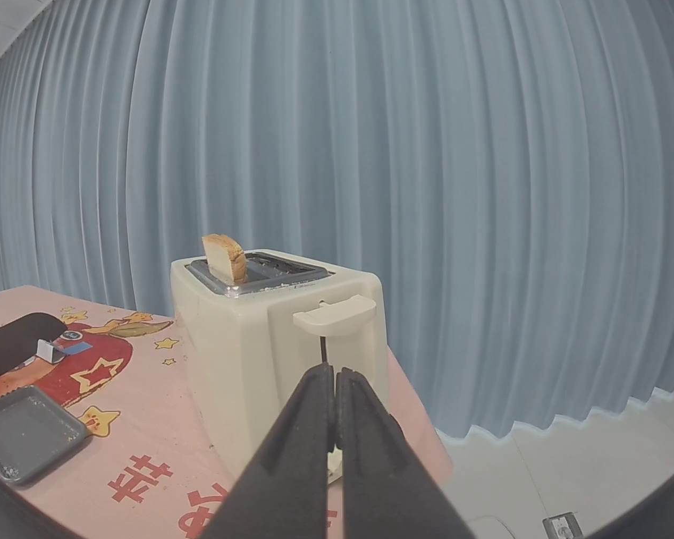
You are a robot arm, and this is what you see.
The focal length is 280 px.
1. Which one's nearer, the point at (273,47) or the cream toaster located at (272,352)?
the cream toaster located at (272,352)
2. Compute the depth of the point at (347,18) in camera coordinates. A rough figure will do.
0.72 m
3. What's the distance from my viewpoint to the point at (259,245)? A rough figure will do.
0.97 m
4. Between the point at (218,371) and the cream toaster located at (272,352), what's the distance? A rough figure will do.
0.05 m
